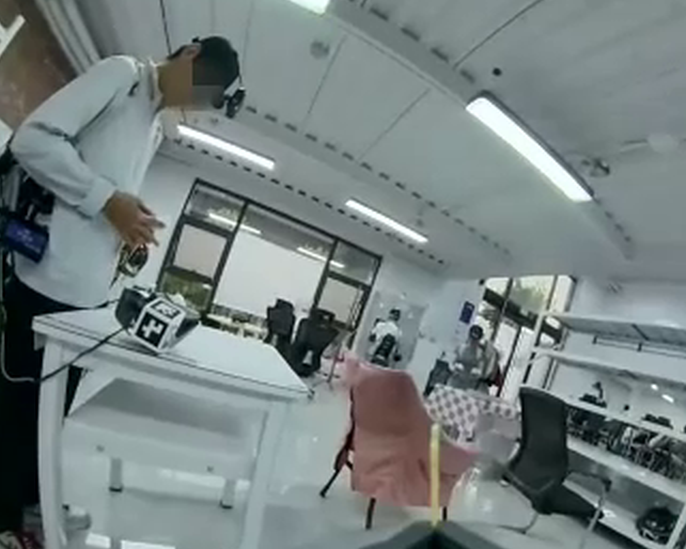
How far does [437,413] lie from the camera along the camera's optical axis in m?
2.509

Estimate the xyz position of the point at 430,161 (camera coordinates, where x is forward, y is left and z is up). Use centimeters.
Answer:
(327.4, -83.5, 117.7)

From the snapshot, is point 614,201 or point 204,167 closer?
point 614,201

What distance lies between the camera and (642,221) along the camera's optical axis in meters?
2.300

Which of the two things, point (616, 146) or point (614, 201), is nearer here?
point (616, 146)

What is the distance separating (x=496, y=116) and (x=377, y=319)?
3268 millimetres

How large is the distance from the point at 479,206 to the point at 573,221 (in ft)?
3.551

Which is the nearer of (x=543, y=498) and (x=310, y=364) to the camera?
(x=543, y=498)

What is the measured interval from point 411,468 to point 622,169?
267.4cm

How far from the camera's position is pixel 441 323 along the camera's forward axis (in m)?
4.867

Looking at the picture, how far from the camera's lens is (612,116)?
5.503 ft

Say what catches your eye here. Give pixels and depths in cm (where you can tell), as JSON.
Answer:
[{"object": "person", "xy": [88, 248]}, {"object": "white desk", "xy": [169, 357], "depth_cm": 61.9}, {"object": "thin pale spoon", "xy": [434, 462]}, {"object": "pink chair", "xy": [383, 445], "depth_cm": 116.6}]

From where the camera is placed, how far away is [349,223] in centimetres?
494.5

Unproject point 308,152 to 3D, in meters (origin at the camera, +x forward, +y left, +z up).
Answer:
(3.760, 0.400, 1.350)

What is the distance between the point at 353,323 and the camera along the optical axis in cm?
492.4

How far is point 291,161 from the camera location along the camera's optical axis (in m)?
4.118

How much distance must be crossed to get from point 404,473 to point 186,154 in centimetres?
512.2

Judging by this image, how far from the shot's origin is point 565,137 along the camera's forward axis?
6.875 feet
